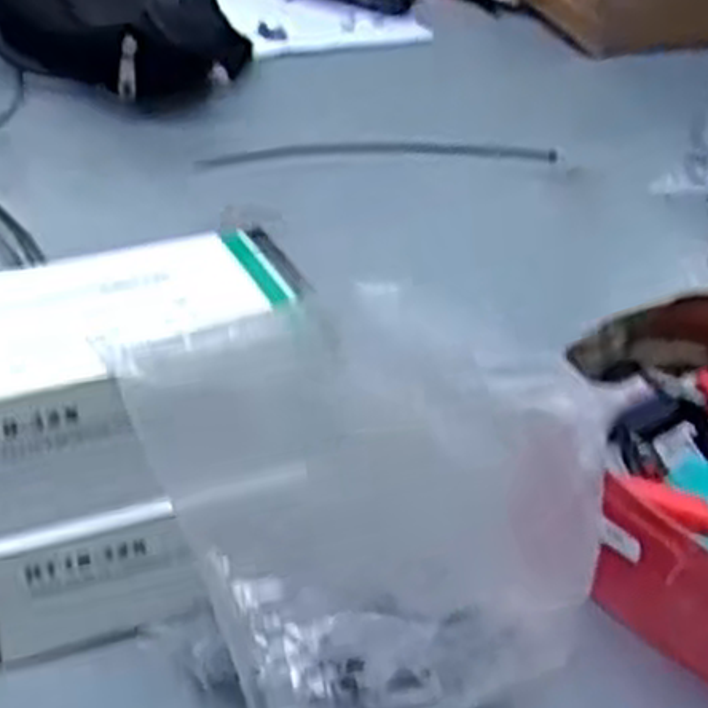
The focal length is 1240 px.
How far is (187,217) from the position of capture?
2.819ft

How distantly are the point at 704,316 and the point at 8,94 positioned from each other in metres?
0.55

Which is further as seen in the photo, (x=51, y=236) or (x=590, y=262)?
(x=590, y=262)

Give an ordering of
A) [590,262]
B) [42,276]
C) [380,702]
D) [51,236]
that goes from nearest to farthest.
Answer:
[380,702] → [42,276] → [51,236] → [590,262]

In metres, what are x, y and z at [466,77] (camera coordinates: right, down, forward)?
(0.097, -0.239, 1.114)

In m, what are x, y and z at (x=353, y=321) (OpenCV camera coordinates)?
(-0.001, -0.023, 0.941)

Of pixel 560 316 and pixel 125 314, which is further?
pixel 560 316

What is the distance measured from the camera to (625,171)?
3.168 feet

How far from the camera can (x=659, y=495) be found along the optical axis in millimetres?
616

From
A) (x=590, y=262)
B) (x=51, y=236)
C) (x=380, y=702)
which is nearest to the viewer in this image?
(x=380, y=702)

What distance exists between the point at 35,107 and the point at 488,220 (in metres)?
0.35

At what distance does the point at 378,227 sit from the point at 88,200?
0.715 ft

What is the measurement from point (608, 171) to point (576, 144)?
0.05 metres

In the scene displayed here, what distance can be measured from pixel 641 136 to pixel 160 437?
0.65 m

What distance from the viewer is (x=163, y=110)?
38.11 inches

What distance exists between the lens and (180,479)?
1.610 feet

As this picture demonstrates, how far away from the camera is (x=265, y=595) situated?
49.7 centimetres

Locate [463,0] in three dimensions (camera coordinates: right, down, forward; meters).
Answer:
(0.105, -0.339, 1.247)

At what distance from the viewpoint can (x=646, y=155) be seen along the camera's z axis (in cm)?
98.6

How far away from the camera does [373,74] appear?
110.1 cm

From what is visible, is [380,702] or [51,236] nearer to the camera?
[380,702]

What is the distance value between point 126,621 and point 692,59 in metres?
0.85

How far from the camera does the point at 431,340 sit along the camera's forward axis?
3.093 feet
